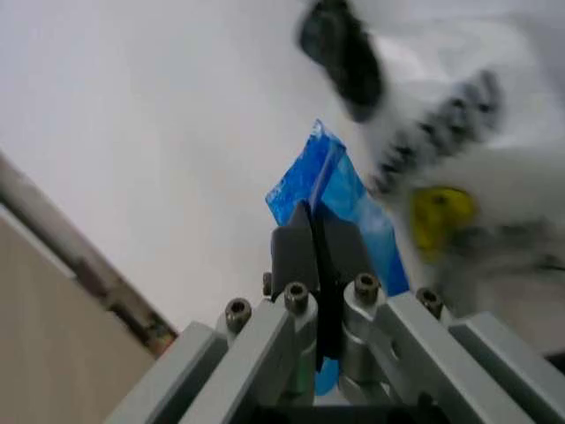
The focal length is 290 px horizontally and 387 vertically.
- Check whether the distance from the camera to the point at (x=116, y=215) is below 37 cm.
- no
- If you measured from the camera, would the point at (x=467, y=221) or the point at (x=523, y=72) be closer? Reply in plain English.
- Looks like the point at (x=523, y=72).
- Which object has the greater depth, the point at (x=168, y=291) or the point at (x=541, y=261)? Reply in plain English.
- The point at (x=168, y=291) is the farther one.
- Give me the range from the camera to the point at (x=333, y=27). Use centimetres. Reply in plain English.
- It's 33.7 cm away.
